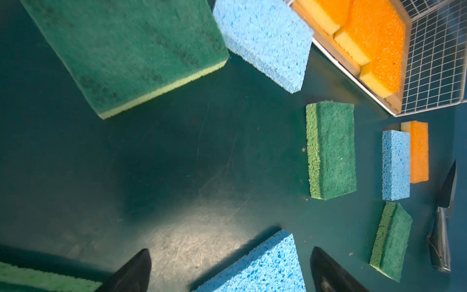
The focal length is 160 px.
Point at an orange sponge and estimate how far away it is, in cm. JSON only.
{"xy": [417, 128], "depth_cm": 31.7}
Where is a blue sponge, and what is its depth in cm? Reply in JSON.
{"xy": [266, 33], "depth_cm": 16.8}
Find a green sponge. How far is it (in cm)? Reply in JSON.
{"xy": [329, 117], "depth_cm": 20.1}
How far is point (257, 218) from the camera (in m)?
0.183
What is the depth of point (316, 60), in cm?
22.1
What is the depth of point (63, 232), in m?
0.114
